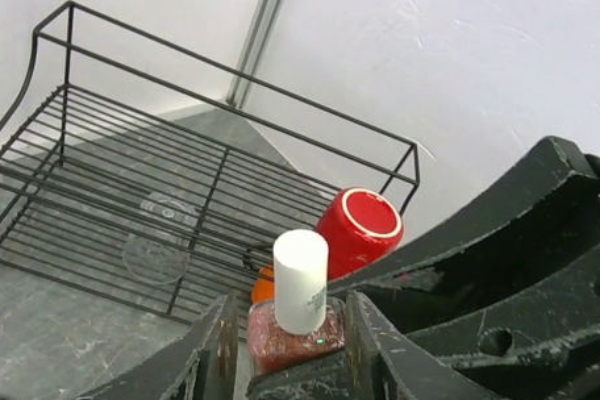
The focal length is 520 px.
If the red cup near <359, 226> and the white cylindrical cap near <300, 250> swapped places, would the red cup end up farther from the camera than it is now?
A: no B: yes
A
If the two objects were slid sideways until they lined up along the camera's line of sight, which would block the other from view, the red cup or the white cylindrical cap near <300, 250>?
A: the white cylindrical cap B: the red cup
A
